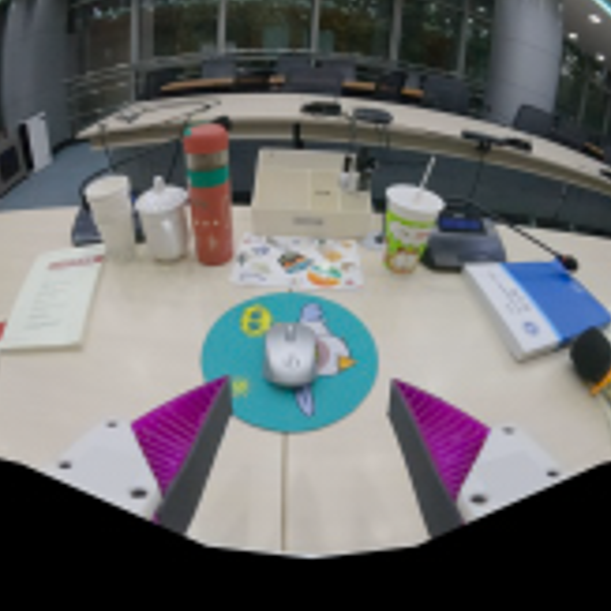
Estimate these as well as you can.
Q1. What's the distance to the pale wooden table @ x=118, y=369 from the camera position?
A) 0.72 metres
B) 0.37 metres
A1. B) 0.37 metres

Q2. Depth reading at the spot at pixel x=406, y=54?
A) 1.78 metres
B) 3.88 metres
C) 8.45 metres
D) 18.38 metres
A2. B) 3.88 metres

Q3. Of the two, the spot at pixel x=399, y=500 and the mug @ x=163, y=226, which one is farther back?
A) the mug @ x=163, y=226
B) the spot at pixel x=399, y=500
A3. A) the mug @ x=163, y=226

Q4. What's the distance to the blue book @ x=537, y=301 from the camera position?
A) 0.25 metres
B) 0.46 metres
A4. B) 0.46 metres

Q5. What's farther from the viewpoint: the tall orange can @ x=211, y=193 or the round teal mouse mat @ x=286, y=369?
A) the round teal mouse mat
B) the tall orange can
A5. B) the tall orange can

